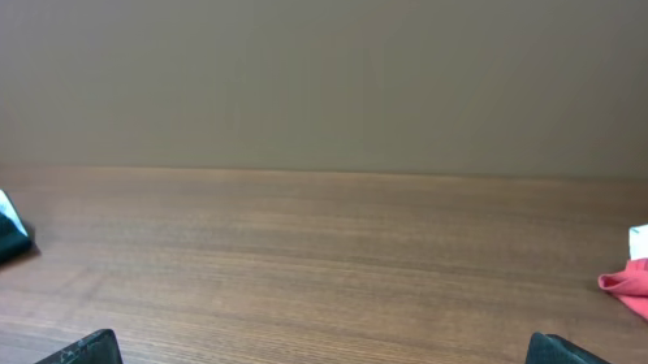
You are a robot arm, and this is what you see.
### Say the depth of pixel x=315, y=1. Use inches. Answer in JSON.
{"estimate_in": 21.5}

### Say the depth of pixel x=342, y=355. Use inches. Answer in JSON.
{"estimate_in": 12.8}

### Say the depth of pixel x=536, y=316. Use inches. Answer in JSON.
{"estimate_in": 13.5}

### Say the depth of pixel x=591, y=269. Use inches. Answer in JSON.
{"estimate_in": 15.3}

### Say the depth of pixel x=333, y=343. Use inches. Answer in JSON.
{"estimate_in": 13.2}

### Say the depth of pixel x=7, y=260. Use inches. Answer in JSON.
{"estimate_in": 19.7}

